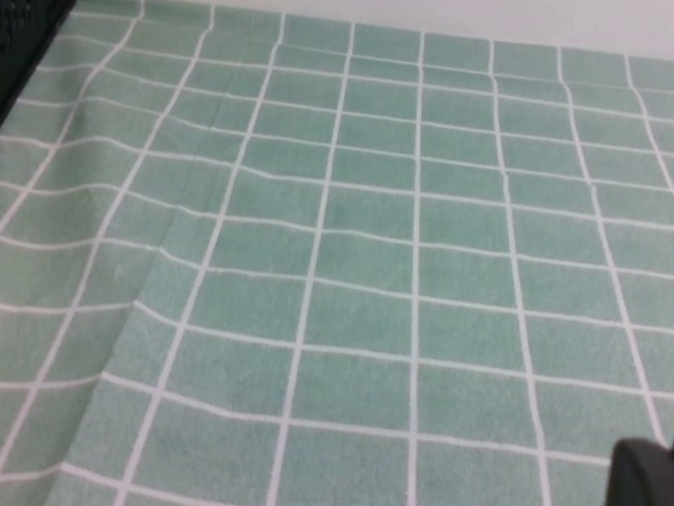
I'd like the distance from the camera to the surface at (x=484, y=159). Answer in cm. Tell me briefly.
In this image, the depth of the surface at (x=484, y=159) is roughly 45.5 centimeters.

I'd like the distance from the camera to the surface at (x=422, y=38). Answer in cm. Tell me briefly.
In this image, the depth of the surface at (x=422, y=38) is roughly 56.0 centimeters.

I'd like the distance from the camera to the surface at (x=5, y=422). Answer in cm. Tell me briefly.
In this image, the depth of the surface at (x=5, y=422) is roughly 28.2 centimeters.

I'd like the distance from the camera to the surface at (x=482, y=7). Answer in cm. Tell me briefly.
In this image, the depth of the surface at (x=482, y=7) is roughly 55.1 centimeters.

I'd like the distance from the camera to the surface at (x=329, y=171). Answer in cm. Tell me briefly.
In this image, the depth of the surface at (x=329, y=171) is roughly 42.8 centimeters.

I'd like the distance from the camera to the surface at (x=381, y=54). Answer in cm. Tell me briefly.
In this image, the depth of the surface at (x=381, y=54) is roughly 53.5 centimeters.

Judging from the image, how far is the surface at (x=482, y=7) from the surface at (x=5, y=422) (cm)? Tell me briefly.
As the crow flies, the surface at (x=482, y=7) to the surface at (x=5, y=422) is 41.4 centimeters.

